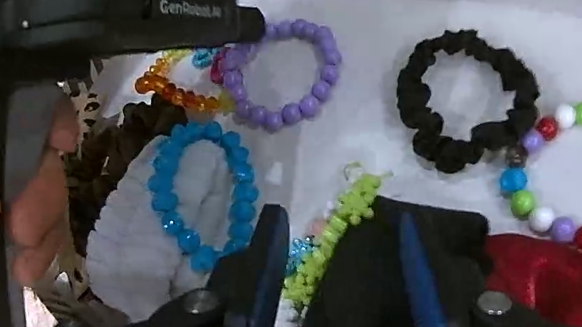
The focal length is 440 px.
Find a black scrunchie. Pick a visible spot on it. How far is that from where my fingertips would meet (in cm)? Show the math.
Where the fingertips would meet: at (343, 226), depth: about 12.9 cm
Black scrunchie: at (452, 154), depth: about 16.1 cm
Ahead = object depth - fingertip depth = 16.1 - 12.9 = 3.2 cm
Right of the fingertips: about 4.2 cm
Down from the fingertips: about -1.8 cm
Distance = sqrt(ahead^2 + right^2 + down^2) = sqrt(3.2^2 + 4.2^2 + (-1.8)^2) = 5.6 cm
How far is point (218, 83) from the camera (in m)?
0.234
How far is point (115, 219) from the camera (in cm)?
16.2
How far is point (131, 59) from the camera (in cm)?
26.6
